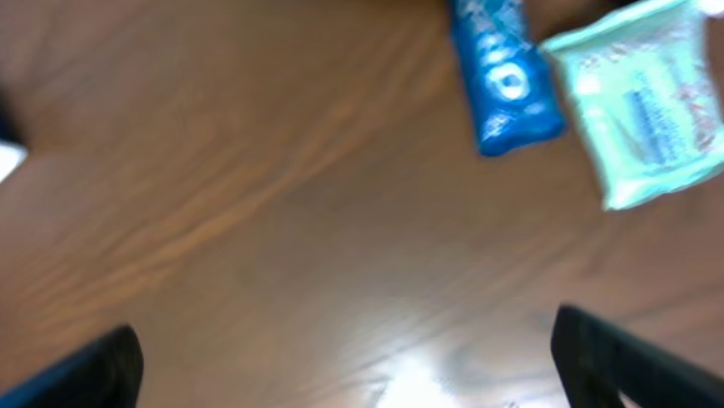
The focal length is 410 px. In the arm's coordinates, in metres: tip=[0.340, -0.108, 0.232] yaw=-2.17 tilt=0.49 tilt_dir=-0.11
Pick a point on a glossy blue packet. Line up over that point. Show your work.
Glossy blue packet: at (505, 68)
Going straight down, the gripper lands at: (409, 241)
Error right in the image ≈ 0.067 m
Error up in the image ≈ 0.123 m
Image right, in the arm's axes = (cos(yaw), sin(yaw)) = (cos(-2.17), sin(-2.17)) = (-0.564, -0.826)
Image up, in the arm's axes = (-sin(yaw), cos(yaw)) = (0.826, -0.564)
Move = error right · image right + error up · image up = 0.067 · (-0.564, -0.826) + 0.123 · (0.826, -0.564) = (0.064, -0.125) m
Goal = tip + move = (0.340, -0.108) + (0.064, -0.125) = (0.404, -0.233) m
Distance to move = √(0.064² + (-0.125)²) = 0.140 m
Lined up before moving (within 0.02 m)? 0.140 ≥ 0.02, so no
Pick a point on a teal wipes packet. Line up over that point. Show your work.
Teal wipes packet: at (661, 143)
Going straight down, the gripper lands at: (409, 241)
Error right in the image ≈ 0.167 m
Error up in the image ≈ 0.071 m
Image right, in the arm's axes = (cos(yaw), sin(yaw)) = (cos(-2.17), sin(-2.17)) = (-0.564, -0.826)
Image up, in the arm's axes = (-sin(yaw), cos(yaw)) = (0.826, -0.564)
Move = error right · image right + error up · image up = 0.167 · (-0.564, -0.826) + 0.071 · (0.826, -0.564) = (-0.036, -0.178) m
Goal = tip + move = (0.340, -0.108) + (-0.036, -0.178) = (0.304, -0.286) m
Distance to move = √((-0.036)² + (-0.178)²) = 0.182 m
Lined up before moving (within 0.02 m)? 0.182 ≥ 0.02, so no
